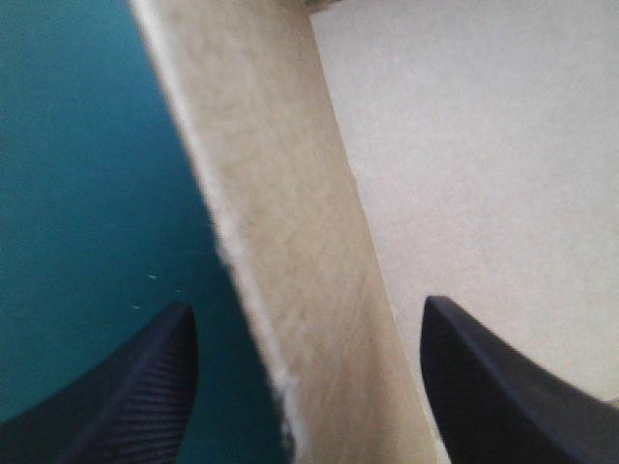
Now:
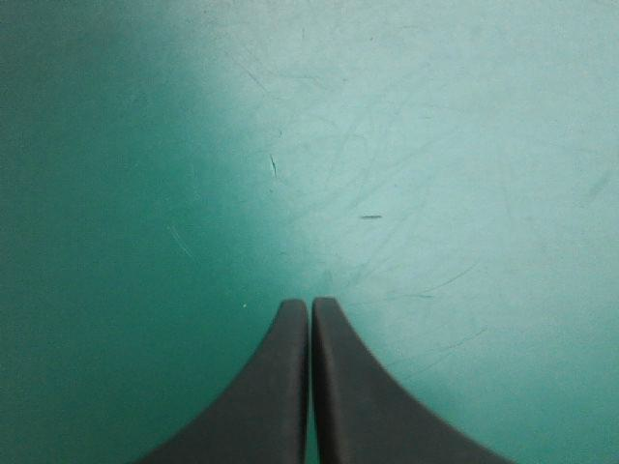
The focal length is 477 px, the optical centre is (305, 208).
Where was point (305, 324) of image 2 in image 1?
on the gripper
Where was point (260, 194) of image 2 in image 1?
out of view
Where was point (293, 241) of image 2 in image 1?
out of view
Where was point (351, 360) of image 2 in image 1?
on the gripper
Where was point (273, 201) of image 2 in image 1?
out of view
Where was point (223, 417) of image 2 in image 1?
on the gripper
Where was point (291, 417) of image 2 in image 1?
on the gripper
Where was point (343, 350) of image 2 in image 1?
on the gripper
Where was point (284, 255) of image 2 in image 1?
out of view
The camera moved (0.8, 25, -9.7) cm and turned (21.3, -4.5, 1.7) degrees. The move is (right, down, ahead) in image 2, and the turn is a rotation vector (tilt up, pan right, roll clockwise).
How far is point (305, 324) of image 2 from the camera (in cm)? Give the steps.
Same point in image 1: it moves with the camera, so can't triangulate
Depth ~ 10.1 cm
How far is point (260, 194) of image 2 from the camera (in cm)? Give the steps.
Same point in image 1: out of view, so can't triangulate
Depth ~ 21.2 cm
